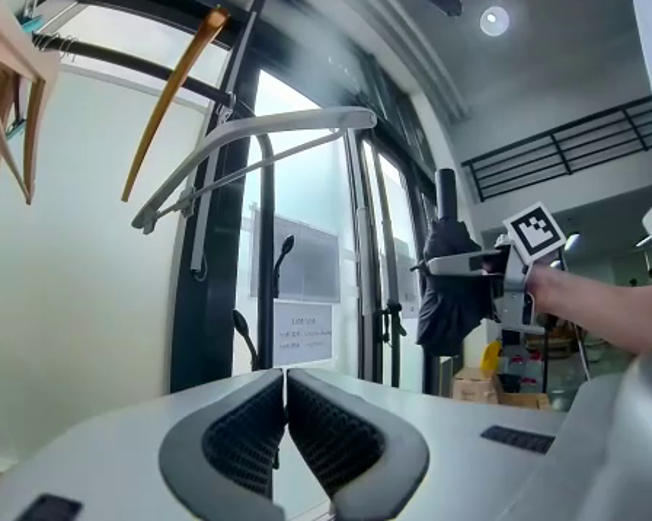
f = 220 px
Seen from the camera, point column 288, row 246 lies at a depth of 14.5 inches.
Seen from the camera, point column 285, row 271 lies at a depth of 29.2 inches.
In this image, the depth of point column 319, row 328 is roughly 31.6 inches.
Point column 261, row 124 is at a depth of 10.5 inches.
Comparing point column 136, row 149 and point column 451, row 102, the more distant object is point column 451, row 102.
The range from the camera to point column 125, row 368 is 13.7 inches.
